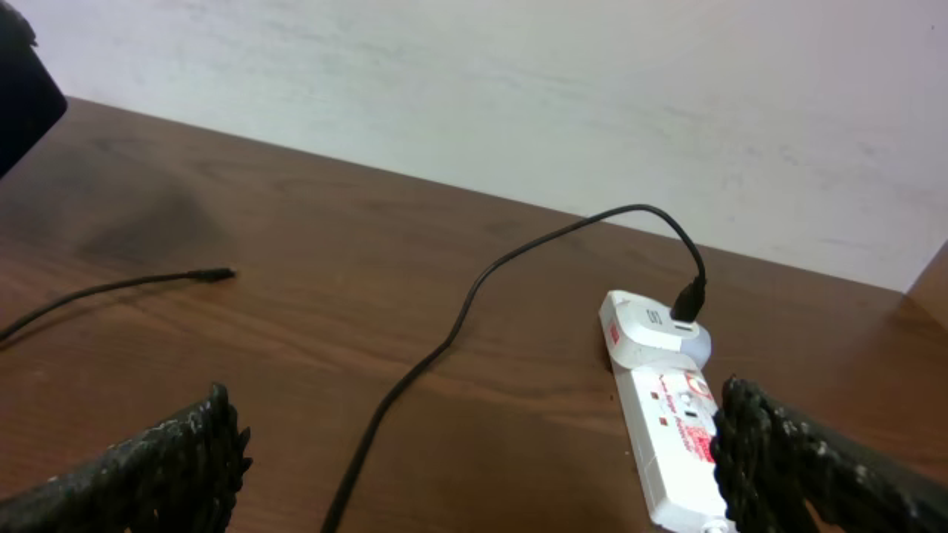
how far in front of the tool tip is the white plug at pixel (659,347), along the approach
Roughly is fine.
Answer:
Depth-wise, along the approach, the white plug at pixel (659,347) lies in front of the fingers by 21 centimeters.
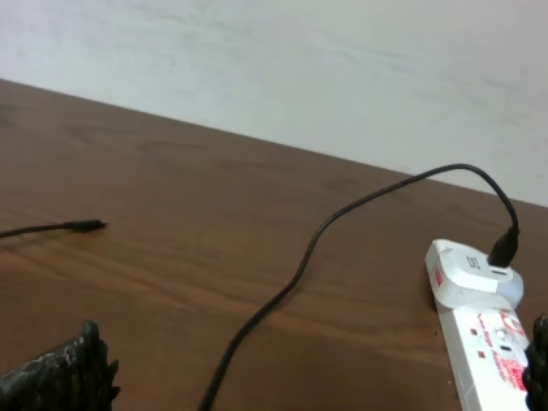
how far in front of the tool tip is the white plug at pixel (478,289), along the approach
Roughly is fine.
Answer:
Depth-wise, along the approach, the white plug at pixel (478,289) lies in front of the fingers by 21 centimeters.
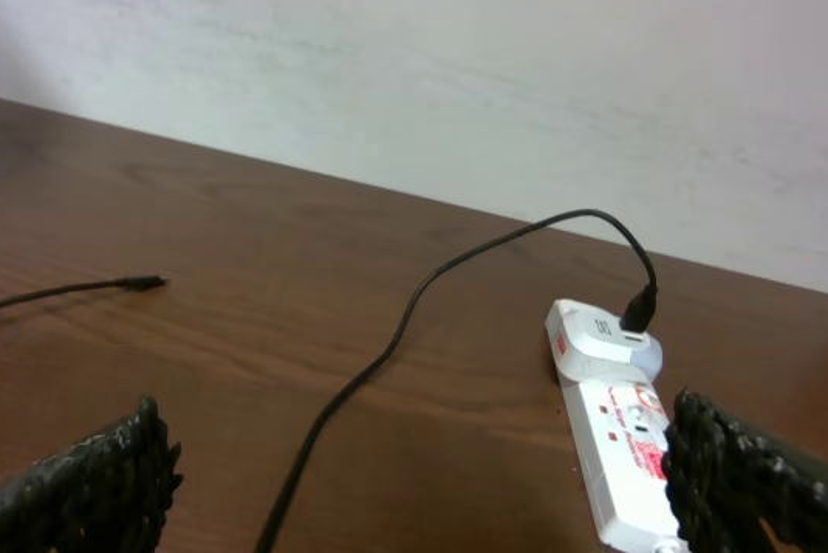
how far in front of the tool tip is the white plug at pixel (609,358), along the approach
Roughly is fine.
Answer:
Depth-wise, along the approach, the white plug at pixel (609,358) lies in front of the fingers by 21 centimeters.
